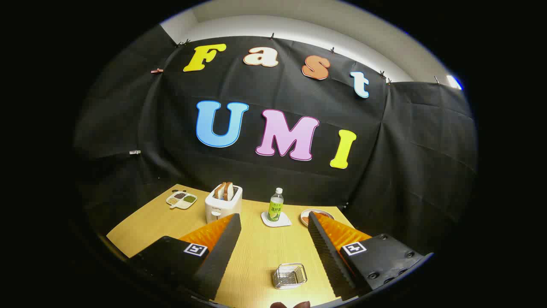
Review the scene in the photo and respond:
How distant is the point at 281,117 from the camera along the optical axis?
78.7 cm

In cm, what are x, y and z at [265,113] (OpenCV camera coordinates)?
(-6.0, -30.3, 77.3)

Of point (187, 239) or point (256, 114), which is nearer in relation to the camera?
point (187, 239)

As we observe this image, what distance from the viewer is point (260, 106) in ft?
2.49

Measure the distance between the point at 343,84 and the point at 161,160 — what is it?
1428 mm

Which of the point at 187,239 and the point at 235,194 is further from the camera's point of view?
the point at 235,194

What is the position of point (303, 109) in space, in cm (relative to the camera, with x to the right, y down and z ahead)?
(16.2, -34.6, 78.9)

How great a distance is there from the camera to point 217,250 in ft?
0.22

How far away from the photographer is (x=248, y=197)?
2.894ft

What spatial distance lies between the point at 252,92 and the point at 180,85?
0.52 meters

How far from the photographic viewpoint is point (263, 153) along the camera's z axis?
827 millimetres

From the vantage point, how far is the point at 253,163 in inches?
32.80

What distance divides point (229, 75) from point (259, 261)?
3.570 ft

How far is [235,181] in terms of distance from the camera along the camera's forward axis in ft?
2.78

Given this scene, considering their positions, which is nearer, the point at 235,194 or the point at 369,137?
the point at 235,194

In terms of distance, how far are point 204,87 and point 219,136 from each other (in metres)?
0.38

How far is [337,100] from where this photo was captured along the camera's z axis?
31.21 inches
